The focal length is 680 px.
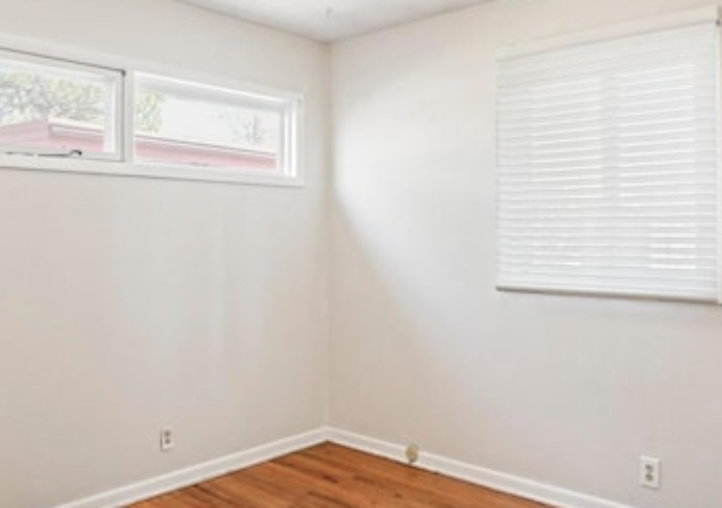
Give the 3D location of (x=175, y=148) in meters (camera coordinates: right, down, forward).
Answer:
(-0.97, -0.56, 3.65)

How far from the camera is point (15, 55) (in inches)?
119

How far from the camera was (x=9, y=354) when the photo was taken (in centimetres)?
301

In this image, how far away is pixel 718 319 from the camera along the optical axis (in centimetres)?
277

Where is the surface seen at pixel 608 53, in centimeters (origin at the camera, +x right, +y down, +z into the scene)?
(113, -91, 303)

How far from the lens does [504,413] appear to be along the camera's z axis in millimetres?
3480

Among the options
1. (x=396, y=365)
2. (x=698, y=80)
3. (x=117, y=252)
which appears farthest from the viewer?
(x=396, y=365)

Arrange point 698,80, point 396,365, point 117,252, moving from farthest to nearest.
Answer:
point 396,365 → point 117,252 → point 698,80

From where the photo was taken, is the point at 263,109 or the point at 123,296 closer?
the point at 123,296

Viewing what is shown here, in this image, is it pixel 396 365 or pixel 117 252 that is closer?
pixel 117 252

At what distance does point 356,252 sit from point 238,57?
133 centimetres

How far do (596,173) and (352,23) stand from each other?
66.5 inches

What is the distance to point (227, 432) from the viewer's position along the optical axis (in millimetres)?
3831

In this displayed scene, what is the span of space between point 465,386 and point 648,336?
1049 mm

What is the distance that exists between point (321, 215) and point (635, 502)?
7.93 feet

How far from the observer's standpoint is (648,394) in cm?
298

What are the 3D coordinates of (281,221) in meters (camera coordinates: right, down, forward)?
(-0.47, -0.19, 4.09)

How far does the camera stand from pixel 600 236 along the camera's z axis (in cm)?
308

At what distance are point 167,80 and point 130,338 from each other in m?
1.33

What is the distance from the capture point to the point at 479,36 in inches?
140

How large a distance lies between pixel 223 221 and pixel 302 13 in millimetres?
1218

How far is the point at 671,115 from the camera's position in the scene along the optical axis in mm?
2851

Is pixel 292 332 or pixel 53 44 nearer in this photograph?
pixel 53 44
